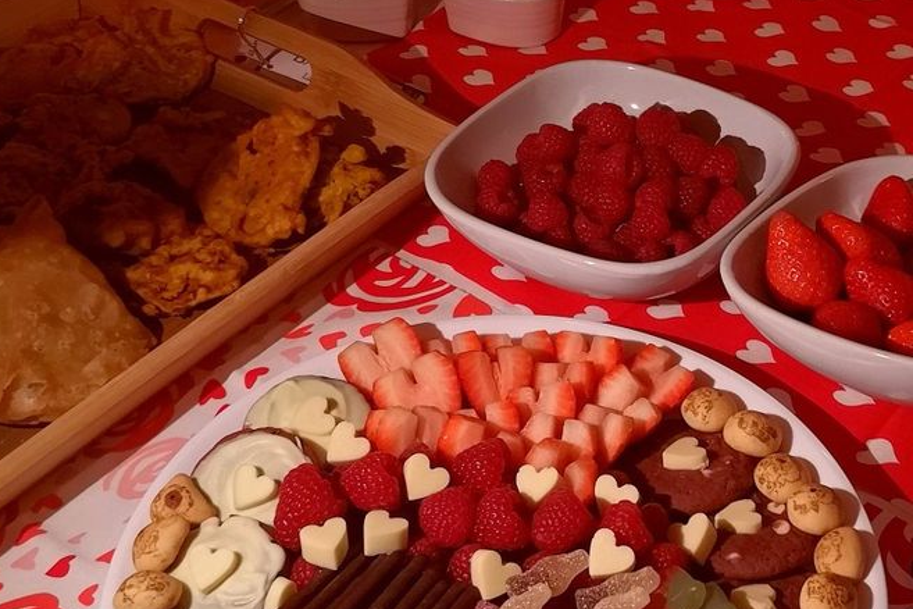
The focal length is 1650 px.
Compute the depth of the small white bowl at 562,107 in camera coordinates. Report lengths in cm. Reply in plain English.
100 cm, roughly.
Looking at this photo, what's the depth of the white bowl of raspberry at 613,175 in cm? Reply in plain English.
Somewhere near 89 cm.
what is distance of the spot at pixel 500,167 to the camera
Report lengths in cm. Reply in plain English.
92 cm, roughly.
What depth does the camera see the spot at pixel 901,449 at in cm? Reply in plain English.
The camera is 80 cm from the spot at pixel 901,449.
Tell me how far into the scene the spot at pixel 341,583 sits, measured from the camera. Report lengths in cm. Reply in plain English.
70 cm or so.
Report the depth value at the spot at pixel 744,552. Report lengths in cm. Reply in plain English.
It's 70 cm away.
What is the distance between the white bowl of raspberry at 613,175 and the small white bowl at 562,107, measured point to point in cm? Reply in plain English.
Around 11 cm.
